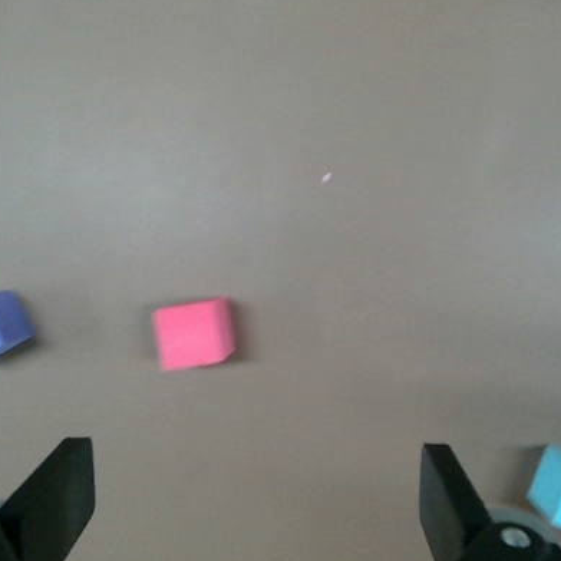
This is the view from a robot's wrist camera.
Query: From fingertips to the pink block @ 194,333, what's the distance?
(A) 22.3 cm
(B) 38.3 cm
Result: (B) 38.3 cm
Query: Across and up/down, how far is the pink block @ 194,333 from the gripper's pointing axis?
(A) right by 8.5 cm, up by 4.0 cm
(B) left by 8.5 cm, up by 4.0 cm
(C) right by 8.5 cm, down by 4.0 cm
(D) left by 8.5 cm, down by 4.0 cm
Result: (D) left by 8.5 cm, down by 4.0 cm
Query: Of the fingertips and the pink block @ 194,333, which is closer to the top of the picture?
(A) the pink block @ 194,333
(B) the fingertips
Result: (A) the pink block @ 194,333
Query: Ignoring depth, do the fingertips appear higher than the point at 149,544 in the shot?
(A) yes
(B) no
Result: (A) yes
